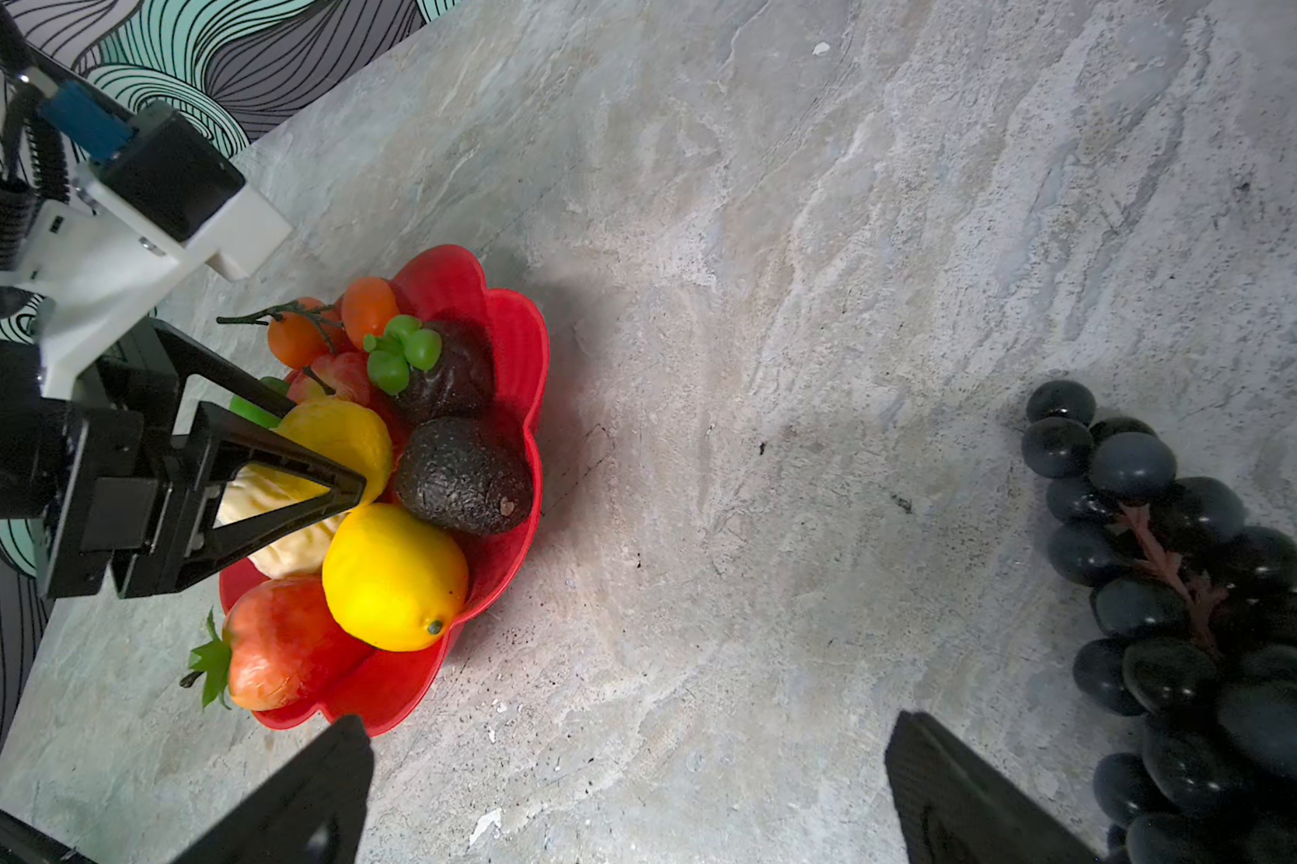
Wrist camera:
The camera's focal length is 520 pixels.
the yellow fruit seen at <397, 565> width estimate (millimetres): 70
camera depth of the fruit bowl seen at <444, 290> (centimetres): 31.8
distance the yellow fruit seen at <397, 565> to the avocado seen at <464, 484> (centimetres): 4.6
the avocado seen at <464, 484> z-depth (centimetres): 24.2
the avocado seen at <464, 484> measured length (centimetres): 6.7
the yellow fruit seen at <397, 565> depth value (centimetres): 23.9
